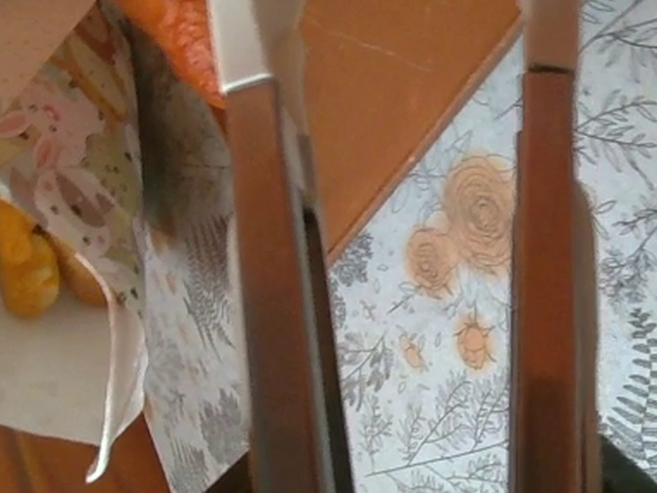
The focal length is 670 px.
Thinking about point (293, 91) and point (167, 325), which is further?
point (167, 325)

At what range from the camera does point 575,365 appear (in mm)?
73

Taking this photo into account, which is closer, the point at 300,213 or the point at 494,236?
the point at 300,213

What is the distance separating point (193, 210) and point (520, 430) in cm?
44.4

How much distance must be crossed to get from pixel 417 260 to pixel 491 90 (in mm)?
86

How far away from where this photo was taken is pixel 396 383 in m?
0.323

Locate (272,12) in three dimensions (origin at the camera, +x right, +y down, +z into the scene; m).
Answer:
(-0.007, -0.030, 0.086)

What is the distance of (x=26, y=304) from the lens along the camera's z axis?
0.469m

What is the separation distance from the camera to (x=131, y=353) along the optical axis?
368 mm

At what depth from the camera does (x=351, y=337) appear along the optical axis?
348 mm

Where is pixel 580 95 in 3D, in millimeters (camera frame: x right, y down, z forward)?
(76, -46, 195)

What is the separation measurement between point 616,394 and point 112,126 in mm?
328

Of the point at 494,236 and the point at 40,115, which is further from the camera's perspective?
the point at 40,115

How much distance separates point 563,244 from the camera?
7.5 centimetres

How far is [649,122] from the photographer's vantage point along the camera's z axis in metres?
0.178

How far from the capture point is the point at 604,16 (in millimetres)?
182

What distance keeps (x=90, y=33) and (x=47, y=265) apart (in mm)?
155

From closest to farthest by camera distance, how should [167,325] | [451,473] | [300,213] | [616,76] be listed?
[300,213] < [616,76] < [451,473] < [167,325]

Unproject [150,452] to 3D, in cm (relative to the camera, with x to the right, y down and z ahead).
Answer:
(-21.4, 25.1, 84.6)

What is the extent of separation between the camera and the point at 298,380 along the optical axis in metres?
0.076

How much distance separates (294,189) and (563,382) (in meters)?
0.038

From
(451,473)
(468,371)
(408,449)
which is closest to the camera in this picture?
(468,371)

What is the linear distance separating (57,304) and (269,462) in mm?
445
